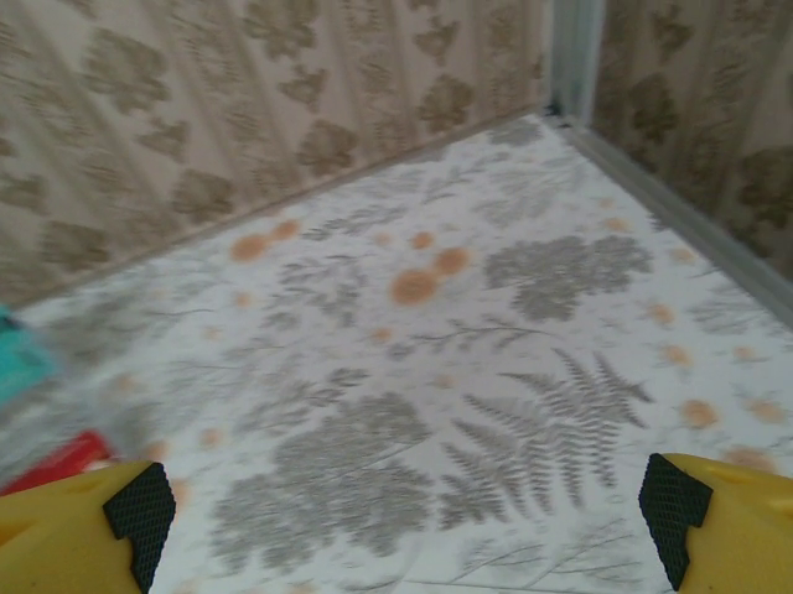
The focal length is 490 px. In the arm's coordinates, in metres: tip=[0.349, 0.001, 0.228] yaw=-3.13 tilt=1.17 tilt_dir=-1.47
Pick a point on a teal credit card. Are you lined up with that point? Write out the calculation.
Teal credit card: at (29, 364)
Where the gripper would land if lowered vertically: below the picture
Gap right in the picture ~ -0.278 m
Gap up in the picture ~ 0.145 m
Picture right, in the arm's axes = (cos(yaw), sin(yaw)) = (cos(-3.13), sin(-3.13)) = (-1.000, -0.012)
Picture up, in the arm's axes = (-sin(yaw), cos(yaw)) = (0.012, -1.000)
Move = gap right * picture right + gap up * picture up = -0.278 * (-1.000, -0.012) + 0.145 * (0.012, -1.000) = (0.280, -0.142) m
Goal = tip + move = (0.349, 0.001) + (0.280, -0.142) = (0.629, -0.141) m
Length of the move = sqrt(0.280**2 + (-0.142)**2) = 0.314 m
Lined up (within 0.02 m)? 0.314 >= 0.02, so no
